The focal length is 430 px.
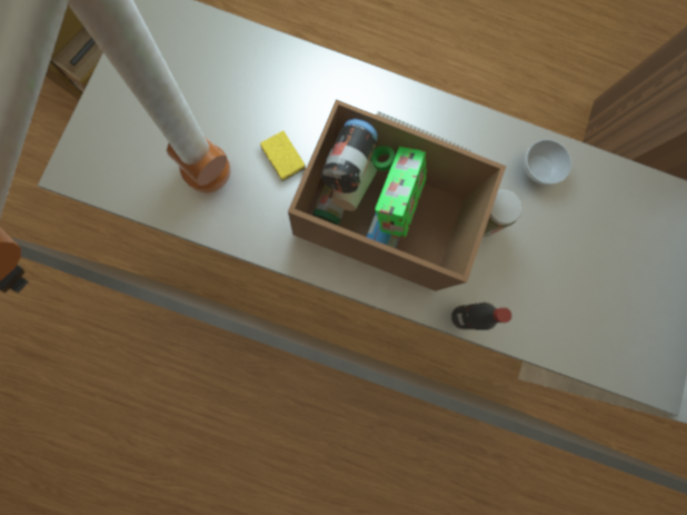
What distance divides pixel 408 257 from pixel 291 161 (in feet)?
1.35

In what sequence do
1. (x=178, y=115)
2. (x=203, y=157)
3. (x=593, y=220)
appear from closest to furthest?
(x=178, y=115), (x=203, y=157), (x=593, y=220)

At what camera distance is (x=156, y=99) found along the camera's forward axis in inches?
26.69

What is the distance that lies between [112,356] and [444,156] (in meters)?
1.57

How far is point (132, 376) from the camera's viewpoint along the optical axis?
5.752 ft

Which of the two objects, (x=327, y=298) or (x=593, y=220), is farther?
(x=327, y=298)

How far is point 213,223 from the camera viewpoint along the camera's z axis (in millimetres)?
1046

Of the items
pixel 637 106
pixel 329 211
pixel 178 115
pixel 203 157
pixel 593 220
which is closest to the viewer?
pixel 178 115

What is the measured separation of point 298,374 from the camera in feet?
5.91

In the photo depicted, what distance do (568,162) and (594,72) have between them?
1.41 meters

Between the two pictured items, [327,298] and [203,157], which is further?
[327,298]

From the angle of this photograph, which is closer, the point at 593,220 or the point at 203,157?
the point at 203,157

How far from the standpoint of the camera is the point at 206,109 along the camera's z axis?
109.0 centimetres

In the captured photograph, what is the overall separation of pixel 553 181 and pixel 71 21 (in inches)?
66.95

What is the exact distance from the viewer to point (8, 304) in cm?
176.2

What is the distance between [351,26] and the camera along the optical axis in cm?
207.6

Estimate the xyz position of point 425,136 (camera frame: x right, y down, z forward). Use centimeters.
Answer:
(16.8, -25.0, 88.4)

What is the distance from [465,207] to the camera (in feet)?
3.44

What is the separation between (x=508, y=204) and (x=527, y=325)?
31.5cm

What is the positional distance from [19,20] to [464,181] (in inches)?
33.11

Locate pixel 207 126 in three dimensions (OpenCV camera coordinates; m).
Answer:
(-0.345, -0.332, 1.083)

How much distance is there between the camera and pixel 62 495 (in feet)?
5.46

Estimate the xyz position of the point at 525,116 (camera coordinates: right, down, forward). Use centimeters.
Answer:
(87.4, -67.9, 206.7)
